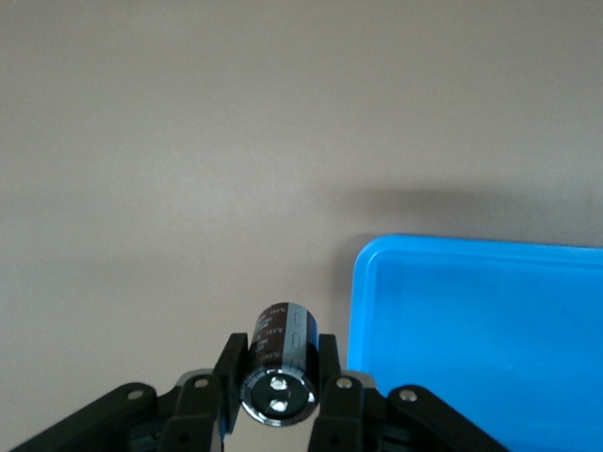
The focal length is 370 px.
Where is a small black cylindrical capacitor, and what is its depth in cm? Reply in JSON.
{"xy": [279, 395], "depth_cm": 13.1}
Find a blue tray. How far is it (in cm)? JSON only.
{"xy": [488, 324], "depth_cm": 37.5}
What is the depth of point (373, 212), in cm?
37.8
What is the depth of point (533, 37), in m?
0.343
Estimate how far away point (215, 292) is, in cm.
40.9
